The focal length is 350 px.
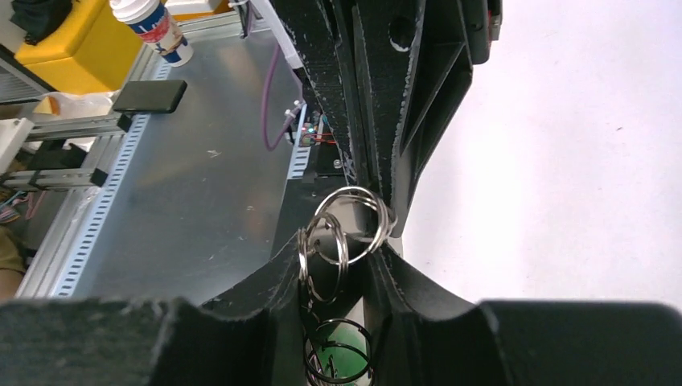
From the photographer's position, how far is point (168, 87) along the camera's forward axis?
69.6cm

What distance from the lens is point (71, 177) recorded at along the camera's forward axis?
2.111 feet

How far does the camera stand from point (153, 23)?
2.126 ft

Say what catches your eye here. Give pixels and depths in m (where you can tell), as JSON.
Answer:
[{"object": "phone", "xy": [149, 95], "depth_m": 0.702}, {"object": "paper cup", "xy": [156, 27], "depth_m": 0.655}, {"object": "rings", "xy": [347, 190]}]

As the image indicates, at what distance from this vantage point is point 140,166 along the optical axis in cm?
63.4

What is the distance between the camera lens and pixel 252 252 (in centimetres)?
49.1

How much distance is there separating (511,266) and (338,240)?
33.9 centimetres

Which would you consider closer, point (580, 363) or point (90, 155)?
point (580, 363)

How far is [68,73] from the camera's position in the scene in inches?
74.15

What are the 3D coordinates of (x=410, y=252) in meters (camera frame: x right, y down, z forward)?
(0.085, 0.070, 0.430)

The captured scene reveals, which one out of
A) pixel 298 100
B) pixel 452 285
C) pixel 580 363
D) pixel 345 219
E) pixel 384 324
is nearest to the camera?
pixel 580 363

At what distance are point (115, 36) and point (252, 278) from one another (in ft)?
7.930

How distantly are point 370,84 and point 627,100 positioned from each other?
491 millimetres

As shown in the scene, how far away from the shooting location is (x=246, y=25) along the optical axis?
0.724 meters

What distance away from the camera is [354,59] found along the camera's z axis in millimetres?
115

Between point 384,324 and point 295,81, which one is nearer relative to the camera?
point 384,324

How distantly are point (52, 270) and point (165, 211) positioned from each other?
21.9 centimetres

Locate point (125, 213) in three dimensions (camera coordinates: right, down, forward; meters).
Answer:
(-0.370, 0.030, 0.591)
